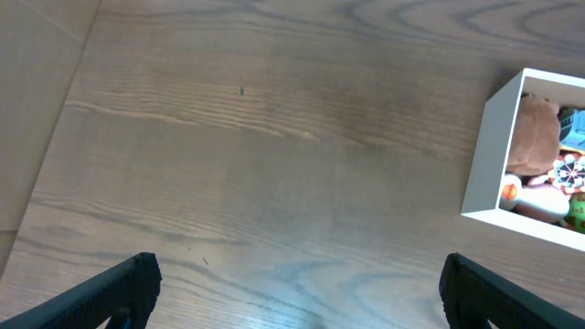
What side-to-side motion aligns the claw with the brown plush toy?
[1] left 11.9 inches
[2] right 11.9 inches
[2]
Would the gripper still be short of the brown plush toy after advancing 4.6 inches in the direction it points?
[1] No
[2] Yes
[2]
